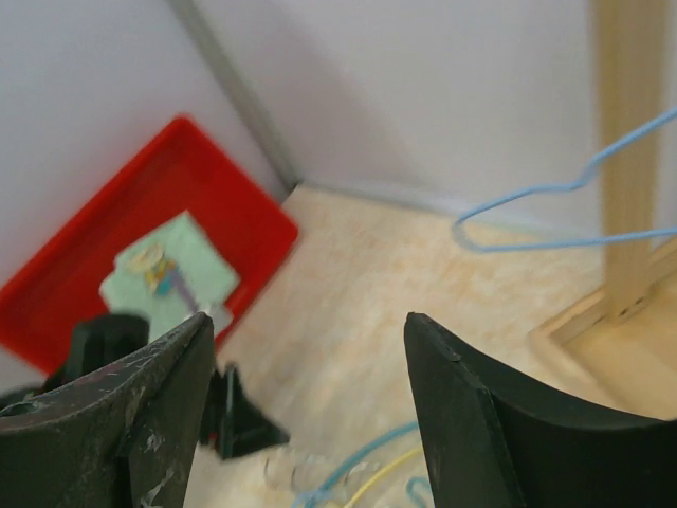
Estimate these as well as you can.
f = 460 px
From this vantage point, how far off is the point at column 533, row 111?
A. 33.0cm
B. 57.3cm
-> B
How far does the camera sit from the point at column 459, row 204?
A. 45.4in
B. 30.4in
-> B
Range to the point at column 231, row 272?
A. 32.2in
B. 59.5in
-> A
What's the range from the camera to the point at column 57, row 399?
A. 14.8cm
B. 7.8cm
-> B
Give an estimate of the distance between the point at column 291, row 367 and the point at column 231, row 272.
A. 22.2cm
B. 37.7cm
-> A
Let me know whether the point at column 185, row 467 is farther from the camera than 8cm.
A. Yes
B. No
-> A
